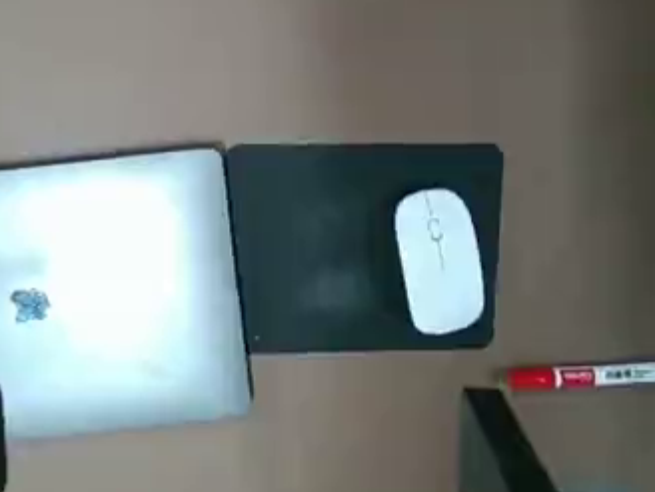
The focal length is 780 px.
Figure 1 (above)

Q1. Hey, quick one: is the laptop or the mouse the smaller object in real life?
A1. mouse

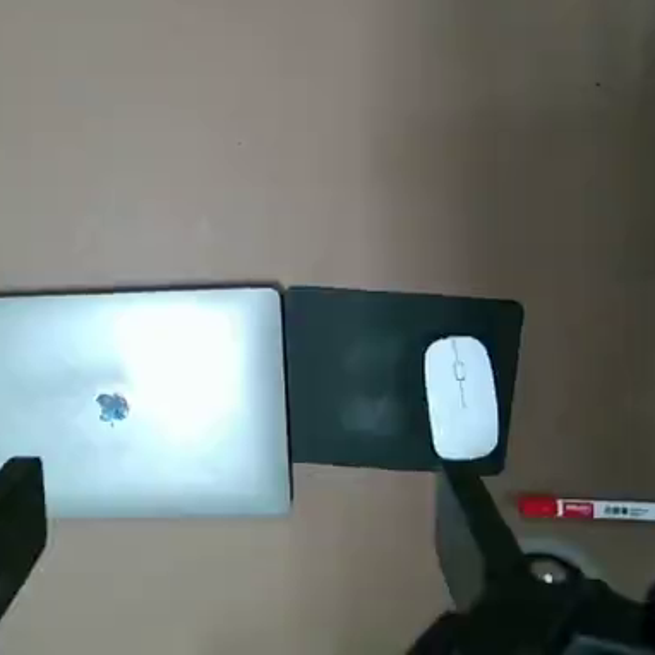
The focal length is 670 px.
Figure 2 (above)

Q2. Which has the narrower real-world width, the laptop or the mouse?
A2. mouse

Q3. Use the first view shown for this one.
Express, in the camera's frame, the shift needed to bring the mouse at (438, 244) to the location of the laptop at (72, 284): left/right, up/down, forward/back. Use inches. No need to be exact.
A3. left 11 / down 1 / forward 0

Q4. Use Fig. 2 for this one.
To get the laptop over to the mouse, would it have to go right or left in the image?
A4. right

